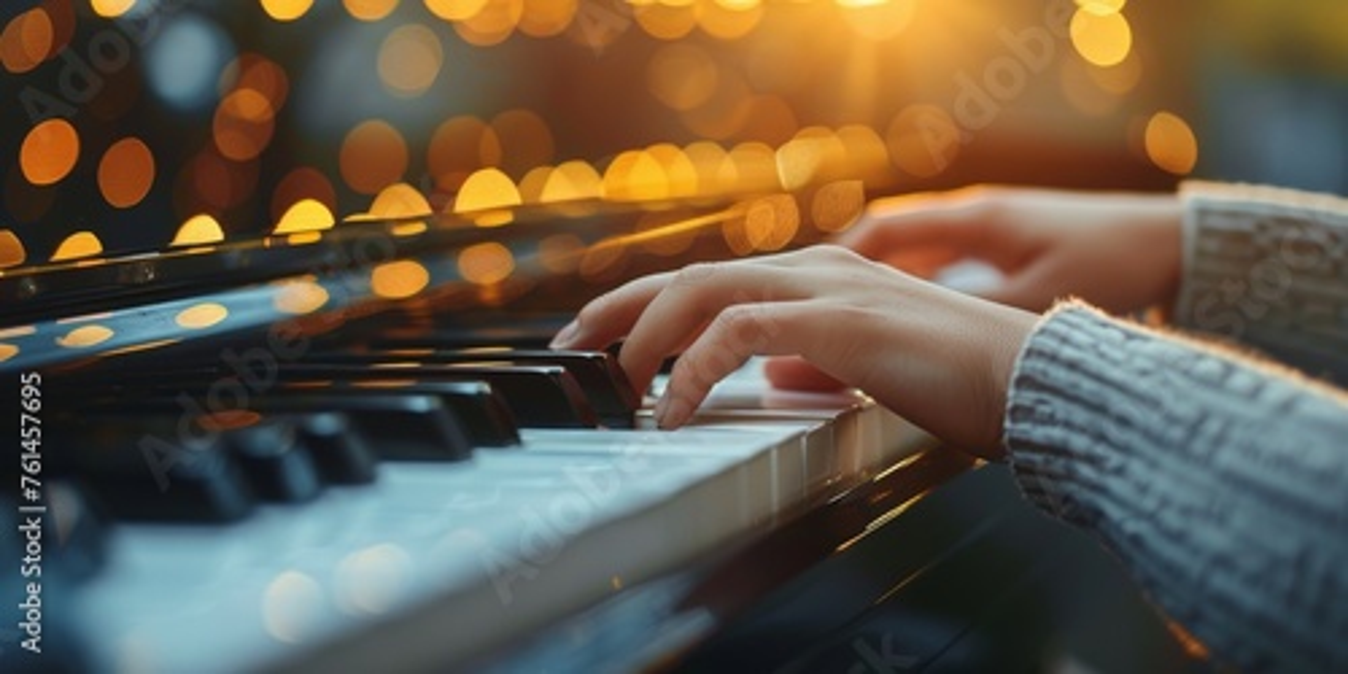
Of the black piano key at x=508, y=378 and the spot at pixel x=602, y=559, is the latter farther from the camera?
No.

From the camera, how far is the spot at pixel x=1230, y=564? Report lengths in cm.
About 55 centimeters.

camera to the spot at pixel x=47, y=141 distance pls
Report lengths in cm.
About 63 centimeters.

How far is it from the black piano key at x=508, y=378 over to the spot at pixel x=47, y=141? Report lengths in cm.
About 14 centimeters.

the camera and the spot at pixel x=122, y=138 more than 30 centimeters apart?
Yes.

